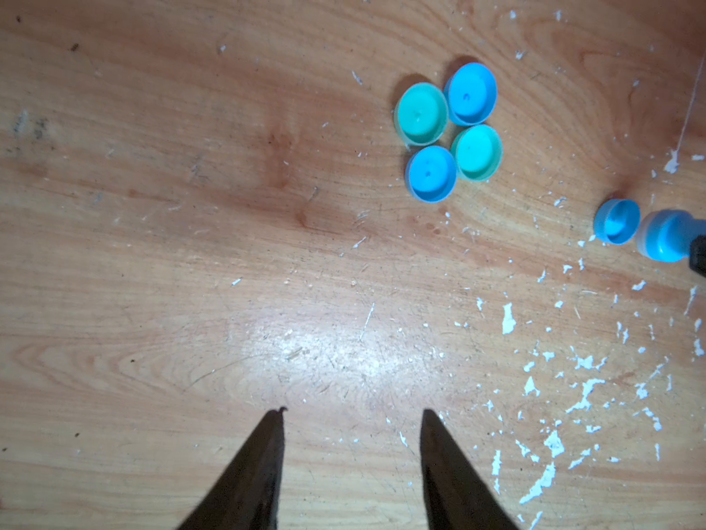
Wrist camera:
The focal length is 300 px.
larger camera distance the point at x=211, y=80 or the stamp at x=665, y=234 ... The stamp at x=665, y=234.
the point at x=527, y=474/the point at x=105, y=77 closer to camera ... The point at x=105, y=77.
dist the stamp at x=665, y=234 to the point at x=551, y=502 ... 21 centimetres.
